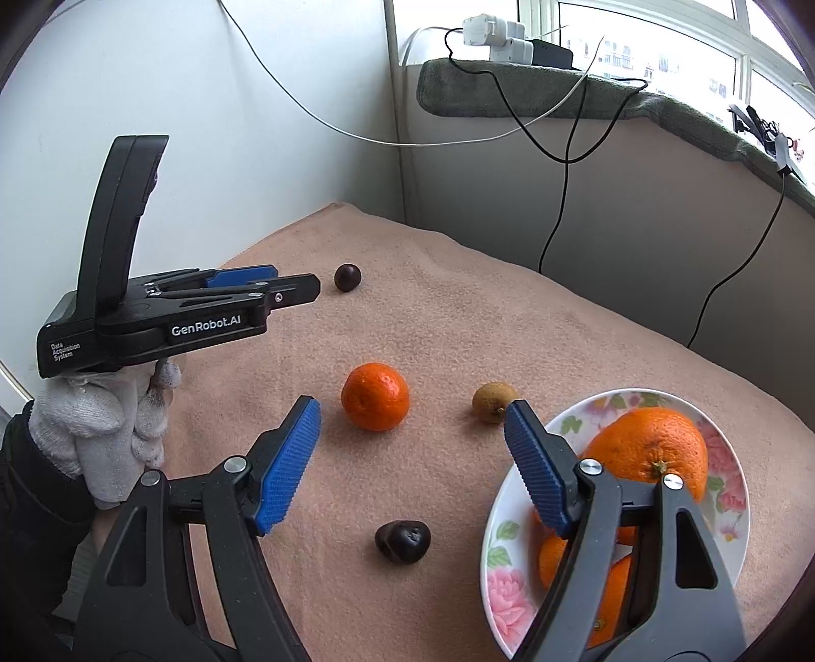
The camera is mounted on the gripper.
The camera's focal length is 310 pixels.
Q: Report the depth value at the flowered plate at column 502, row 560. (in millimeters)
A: In this image, the depth of the flowered plate at column 502, row 560 is roughly 105 millimeters.
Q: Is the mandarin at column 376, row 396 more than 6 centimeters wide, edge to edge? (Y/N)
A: N
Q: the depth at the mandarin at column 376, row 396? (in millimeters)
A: The camera sees the mandarin at column 376, row 396 at a depth of 168 millimeters.
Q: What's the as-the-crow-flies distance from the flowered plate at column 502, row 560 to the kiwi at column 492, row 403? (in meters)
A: Measured point to point, the flowered plate at column 502, row 560 and the kiwi at column 492, row 403 are 0.089 meters apart.
